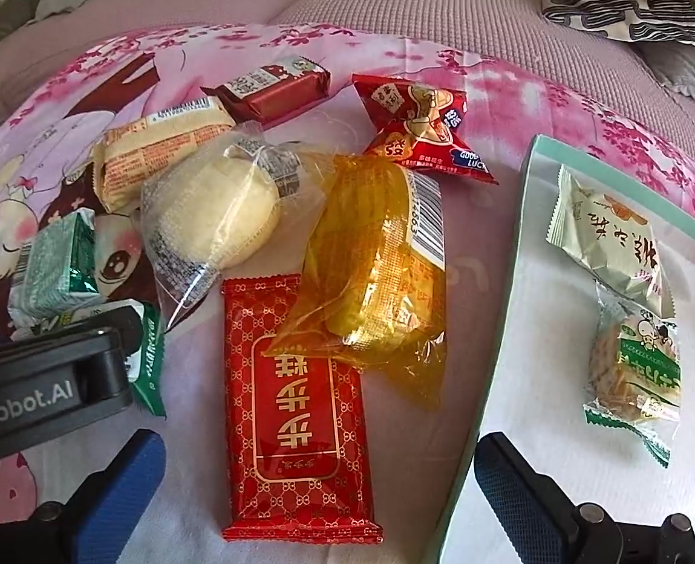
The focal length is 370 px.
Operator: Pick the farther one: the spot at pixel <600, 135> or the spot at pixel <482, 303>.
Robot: the spot at pixel <600, 135>
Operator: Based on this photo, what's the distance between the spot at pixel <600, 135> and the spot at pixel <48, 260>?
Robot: about 389 millimetres
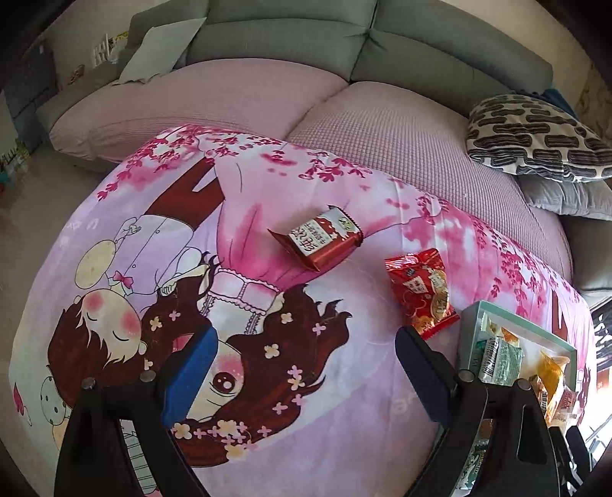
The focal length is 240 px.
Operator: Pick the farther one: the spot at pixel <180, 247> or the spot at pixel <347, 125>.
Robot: the spot at pixel <347, 125>
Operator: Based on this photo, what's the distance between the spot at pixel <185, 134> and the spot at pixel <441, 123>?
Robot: about 546 millimetres
